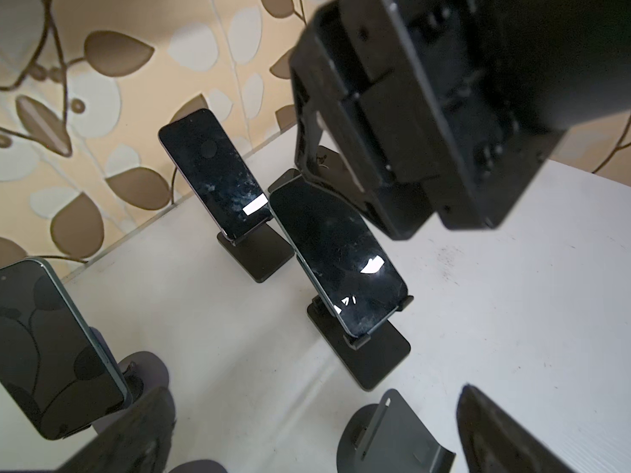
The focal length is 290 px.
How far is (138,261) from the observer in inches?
17.30

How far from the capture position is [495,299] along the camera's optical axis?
0.349 meters

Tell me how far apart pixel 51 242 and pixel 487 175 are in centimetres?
56.1

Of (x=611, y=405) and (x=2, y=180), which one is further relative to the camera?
(x=2, y=180)

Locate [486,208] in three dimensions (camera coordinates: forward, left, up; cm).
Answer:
(7.6, -4.6, 0.7)

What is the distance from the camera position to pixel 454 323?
33.6 centimetres

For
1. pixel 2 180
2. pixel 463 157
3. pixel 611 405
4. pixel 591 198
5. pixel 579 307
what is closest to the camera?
pixel 463 157

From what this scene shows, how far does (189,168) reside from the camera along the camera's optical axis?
13.24 inches

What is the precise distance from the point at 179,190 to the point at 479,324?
1.721ft

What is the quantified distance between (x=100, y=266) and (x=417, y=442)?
0.477 m

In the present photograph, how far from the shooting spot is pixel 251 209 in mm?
365

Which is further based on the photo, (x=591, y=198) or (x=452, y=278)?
(x=591, y=198)

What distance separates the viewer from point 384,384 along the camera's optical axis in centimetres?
30.4

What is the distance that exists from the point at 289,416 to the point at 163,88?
1.529ft

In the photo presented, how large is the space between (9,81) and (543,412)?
65.7 cm

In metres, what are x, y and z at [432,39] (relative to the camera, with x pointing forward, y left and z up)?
(0.065, -0.027, 0.042)

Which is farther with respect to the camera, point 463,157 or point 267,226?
point 267,226

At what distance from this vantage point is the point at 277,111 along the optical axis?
62.8 cm

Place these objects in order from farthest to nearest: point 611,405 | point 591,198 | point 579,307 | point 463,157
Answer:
point 591,198
point 579,307
point 611,405
point 463,157

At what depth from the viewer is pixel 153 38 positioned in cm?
40.7

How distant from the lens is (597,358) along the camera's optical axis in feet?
0.983

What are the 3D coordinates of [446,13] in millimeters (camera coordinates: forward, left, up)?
(66, -30, 48)

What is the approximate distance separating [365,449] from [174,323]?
287 mm
